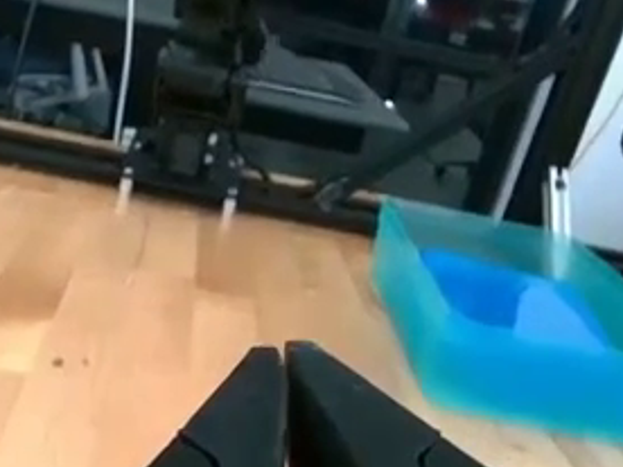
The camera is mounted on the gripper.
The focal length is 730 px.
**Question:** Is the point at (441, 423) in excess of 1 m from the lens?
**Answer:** no

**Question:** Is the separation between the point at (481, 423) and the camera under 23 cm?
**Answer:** no

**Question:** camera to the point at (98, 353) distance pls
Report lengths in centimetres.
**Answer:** roughly 44.5 cm

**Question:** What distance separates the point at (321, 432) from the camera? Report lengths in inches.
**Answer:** roughly 3.2 in

